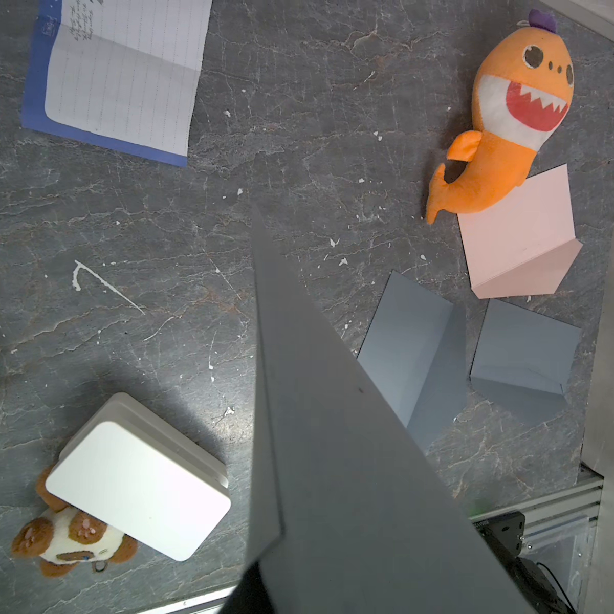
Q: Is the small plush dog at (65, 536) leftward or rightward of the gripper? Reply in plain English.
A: The lateral correction needed for the small plush dog at (65, 536) is to the left.
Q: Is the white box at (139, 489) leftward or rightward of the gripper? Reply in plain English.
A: The lateral correction needed for the white box at (139, 489) is to the left.
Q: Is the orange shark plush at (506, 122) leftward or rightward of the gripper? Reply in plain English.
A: The lateral correction needed for the orange shark plush at (506, 122) is to the right.
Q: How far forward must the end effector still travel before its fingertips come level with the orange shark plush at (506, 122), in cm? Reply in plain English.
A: The gripper's remaining advance to be level with the orange shark plush at (506, 122) is 36.5 centimetres.
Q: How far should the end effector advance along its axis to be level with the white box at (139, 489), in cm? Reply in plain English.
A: The along-axis distance from the fingertips to the white box at (139, 489) works out to 12.9 centimetres.
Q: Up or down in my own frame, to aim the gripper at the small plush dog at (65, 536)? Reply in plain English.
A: In the tool frame, pointing straight at the small plush dog at (65, 536) requires the gripper to move down.
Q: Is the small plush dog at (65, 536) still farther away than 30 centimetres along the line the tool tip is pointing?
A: nope
